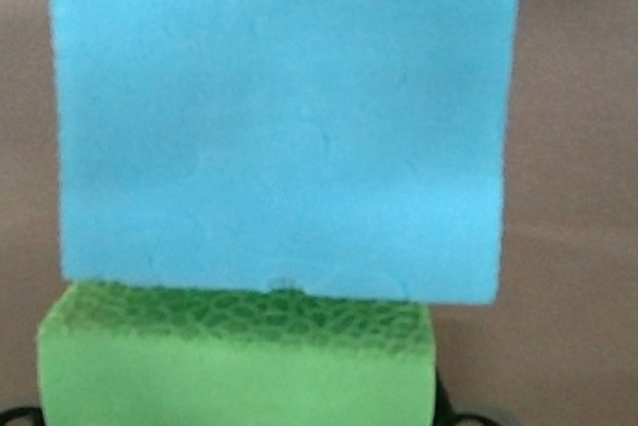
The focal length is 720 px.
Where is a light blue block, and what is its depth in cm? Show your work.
Location: (286, 26)
Endpoints: (56, 69), (508, 82)
Size in the image = sqrt((508 - 56)**2 + (82 - 69)**2) = 452 px
Real size ~ 5.6 cm
Depth = focal length * real size / size in the image = 720 * 5.6 / 452 = 8.9 cm
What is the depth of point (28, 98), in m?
0.154
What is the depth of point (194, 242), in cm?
9.4
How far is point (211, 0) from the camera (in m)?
0.086
